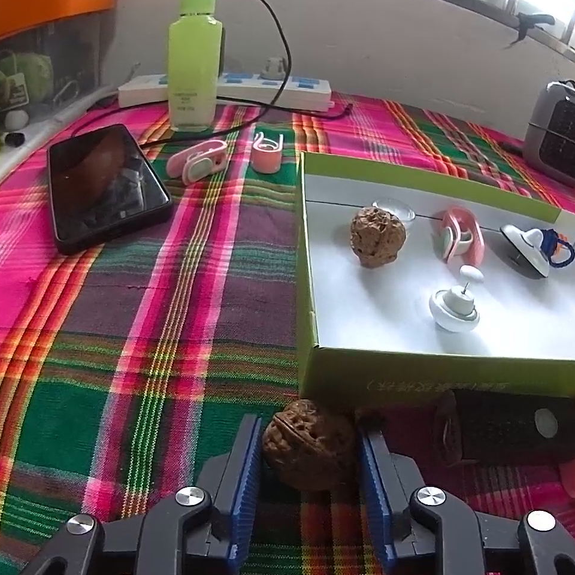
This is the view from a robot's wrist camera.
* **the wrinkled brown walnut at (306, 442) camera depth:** 10.3 centimeters
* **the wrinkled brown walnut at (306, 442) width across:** 2.9 centimeters
